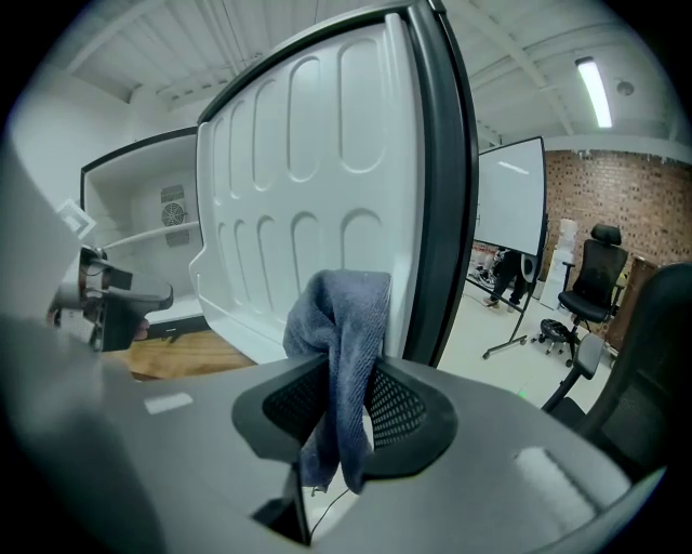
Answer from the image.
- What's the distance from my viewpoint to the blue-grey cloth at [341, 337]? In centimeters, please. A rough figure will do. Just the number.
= 9
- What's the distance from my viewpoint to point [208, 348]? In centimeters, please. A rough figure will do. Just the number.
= 28
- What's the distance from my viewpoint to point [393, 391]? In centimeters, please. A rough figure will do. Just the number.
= 7
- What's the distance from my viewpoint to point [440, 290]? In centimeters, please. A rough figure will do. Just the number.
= 11
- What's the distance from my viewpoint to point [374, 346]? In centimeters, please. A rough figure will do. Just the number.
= 8
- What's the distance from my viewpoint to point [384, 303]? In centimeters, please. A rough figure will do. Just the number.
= 9
